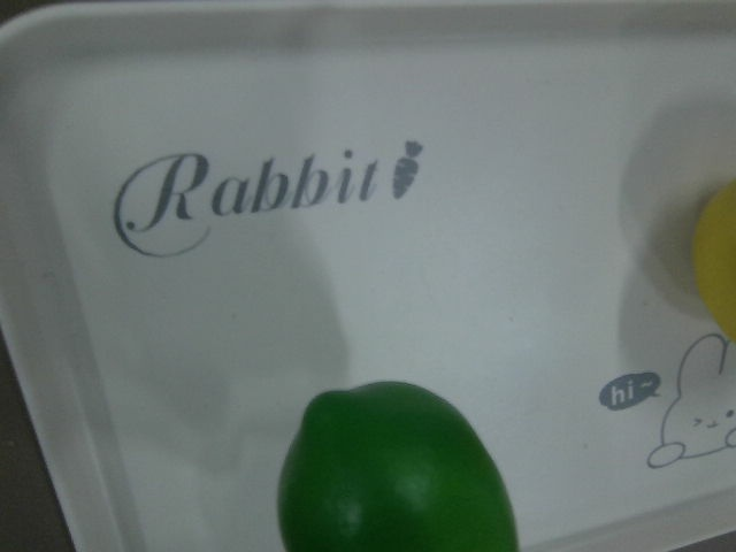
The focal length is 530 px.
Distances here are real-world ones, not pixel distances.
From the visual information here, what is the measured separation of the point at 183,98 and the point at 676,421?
22.5cm

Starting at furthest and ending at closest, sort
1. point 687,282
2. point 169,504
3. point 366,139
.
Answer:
point 687,282, point 169,504, point 366,139

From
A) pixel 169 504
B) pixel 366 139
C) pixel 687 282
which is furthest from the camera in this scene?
pixel 687 282

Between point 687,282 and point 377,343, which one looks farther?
point 687,282

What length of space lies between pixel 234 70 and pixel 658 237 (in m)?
0.15

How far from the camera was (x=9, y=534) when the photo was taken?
0.16 metres

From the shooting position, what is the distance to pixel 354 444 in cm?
13.3

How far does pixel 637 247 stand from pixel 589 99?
57 millimetres

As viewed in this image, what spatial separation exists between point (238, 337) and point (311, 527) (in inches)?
2.34

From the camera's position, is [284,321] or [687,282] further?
[687,282]

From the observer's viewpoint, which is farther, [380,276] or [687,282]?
[687,282]

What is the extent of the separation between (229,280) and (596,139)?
0.12 meters

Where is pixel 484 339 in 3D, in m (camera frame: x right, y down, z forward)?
(0.040, 0.021, 0.186)

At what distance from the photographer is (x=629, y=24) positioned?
160mm

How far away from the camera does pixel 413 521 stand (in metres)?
0.12

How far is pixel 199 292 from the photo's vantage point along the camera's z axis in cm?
15.5

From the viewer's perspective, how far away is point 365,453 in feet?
0.43

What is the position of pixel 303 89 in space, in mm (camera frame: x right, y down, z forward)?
(-18, -51, 144)

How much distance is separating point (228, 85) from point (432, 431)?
0.342ft

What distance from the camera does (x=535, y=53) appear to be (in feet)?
0.52

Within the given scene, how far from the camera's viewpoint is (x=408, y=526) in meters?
0.12

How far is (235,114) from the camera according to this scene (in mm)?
142

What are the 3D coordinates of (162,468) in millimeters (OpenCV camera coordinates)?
(-65, 60, 170)
